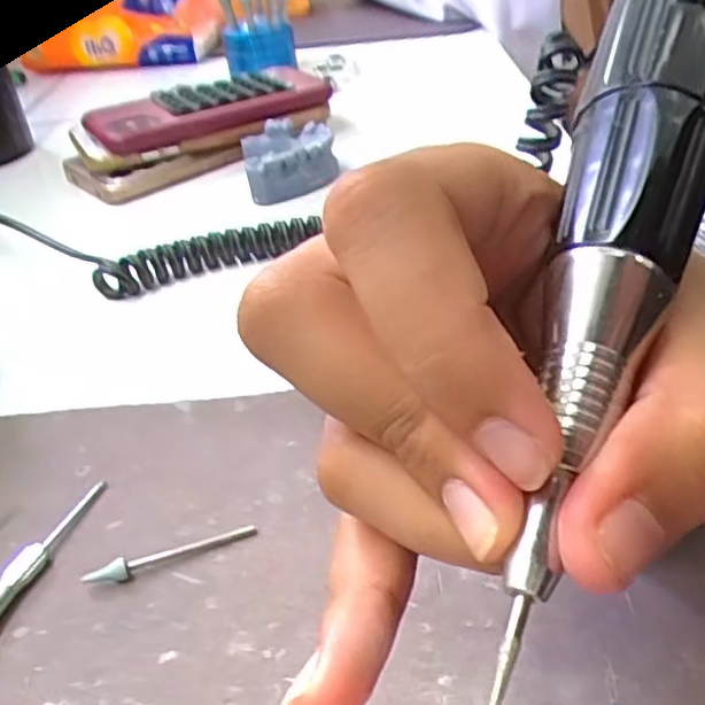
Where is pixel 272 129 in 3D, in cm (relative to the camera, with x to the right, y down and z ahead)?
(-4.7, -13.2, 44.4)

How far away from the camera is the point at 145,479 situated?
248 millimetres

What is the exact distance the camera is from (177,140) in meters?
0.455

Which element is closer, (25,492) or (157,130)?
(25,492)

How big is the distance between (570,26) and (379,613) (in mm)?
738

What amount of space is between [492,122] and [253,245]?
619mm

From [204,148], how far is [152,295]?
0.460ft

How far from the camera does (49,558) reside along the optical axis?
0.724 ft

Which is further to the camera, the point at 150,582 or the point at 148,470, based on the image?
the point at 148,470

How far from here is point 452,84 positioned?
793 mm

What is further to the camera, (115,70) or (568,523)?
(115,70)

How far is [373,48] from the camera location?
26.86 inches

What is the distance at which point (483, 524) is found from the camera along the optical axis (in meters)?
0.103

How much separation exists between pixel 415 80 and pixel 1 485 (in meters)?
0.640

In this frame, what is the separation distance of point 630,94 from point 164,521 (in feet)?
0.577

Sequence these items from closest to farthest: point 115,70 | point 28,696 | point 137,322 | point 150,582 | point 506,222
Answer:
1. point 506,222
2. point 28,696
3. point 150,582
4. point 137,322
5. point 115,70

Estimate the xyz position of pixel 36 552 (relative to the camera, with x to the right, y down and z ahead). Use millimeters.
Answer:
(-91, 58, 217)

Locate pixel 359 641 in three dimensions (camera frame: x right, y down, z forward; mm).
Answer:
(1, 42, 109)

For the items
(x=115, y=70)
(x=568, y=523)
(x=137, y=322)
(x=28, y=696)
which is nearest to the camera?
(x=568, y=523)

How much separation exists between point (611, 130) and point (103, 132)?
14.81 inches

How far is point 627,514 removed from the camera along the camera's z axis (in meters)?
0.098

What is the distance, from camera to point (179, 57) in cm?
68.0

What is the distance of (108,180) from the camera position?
1.407 feet
